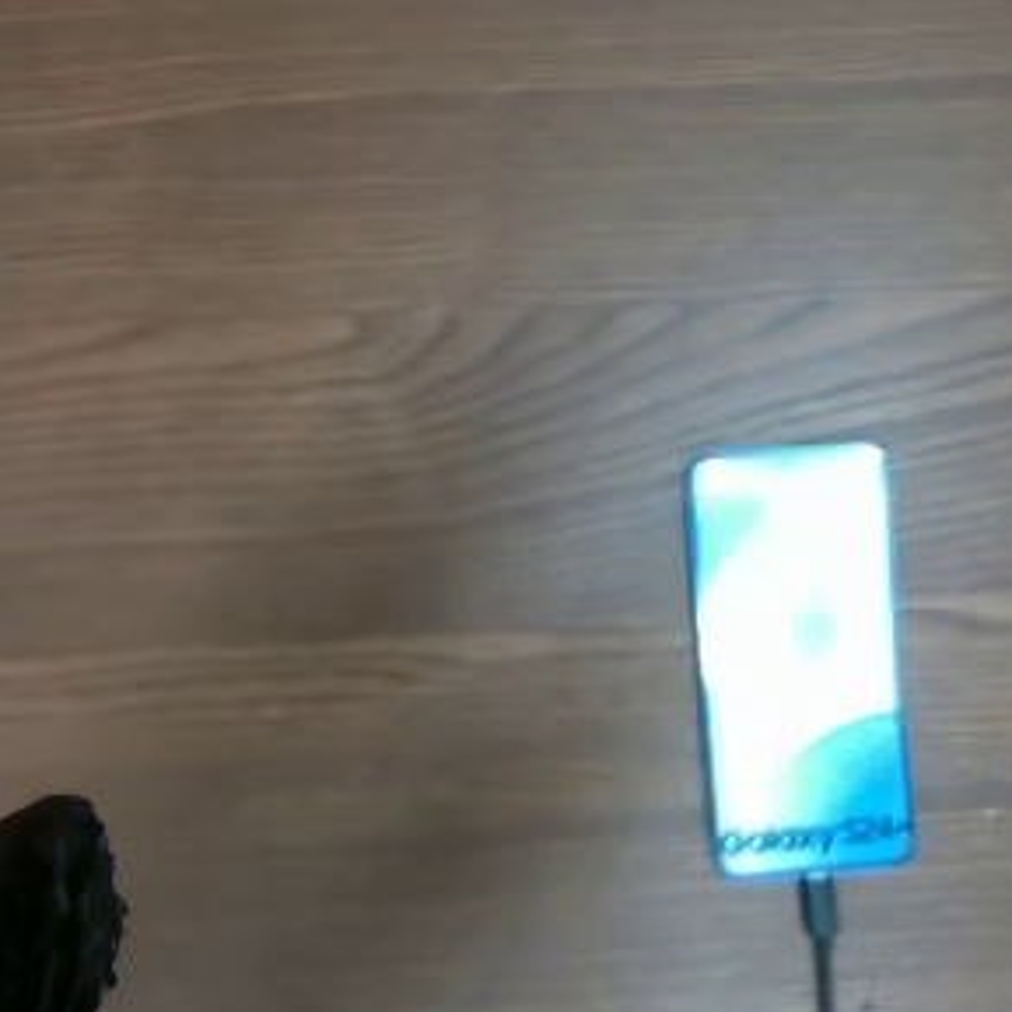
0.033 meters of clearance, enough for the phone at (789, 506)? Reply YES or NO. NO
